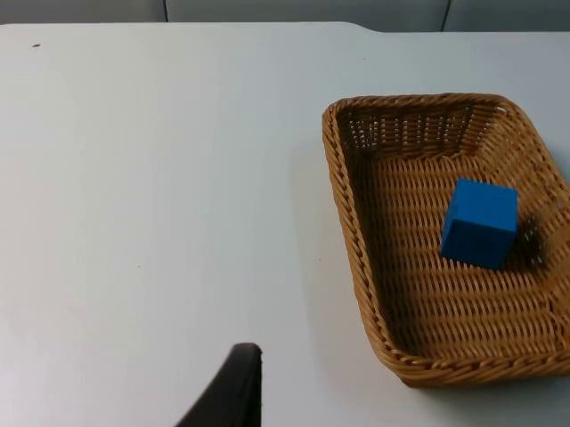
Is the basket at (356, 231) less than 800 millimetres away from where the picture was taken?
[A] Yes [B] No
[A] Yes
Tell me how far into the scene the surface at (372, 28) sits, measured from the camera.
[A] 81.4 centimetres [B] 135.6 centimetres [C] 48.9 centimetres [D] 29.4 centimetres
[A] 81.4 centimetres
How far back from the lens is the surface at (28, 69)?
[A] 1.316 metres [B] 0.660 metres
[B] 0.660 metres
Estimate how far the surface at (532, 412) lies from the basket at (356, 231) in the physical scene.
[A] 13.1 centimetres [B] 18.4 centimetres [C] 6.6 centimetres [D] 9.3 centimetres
[B] 18.4 centimetres
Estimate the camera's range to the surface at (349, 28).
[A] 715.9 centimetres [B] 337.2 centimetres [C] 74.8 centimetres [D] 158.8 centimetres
[C] 74.8 centimetres
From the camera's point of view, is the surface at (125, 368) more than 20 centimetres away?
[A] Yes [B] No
[A] Yes
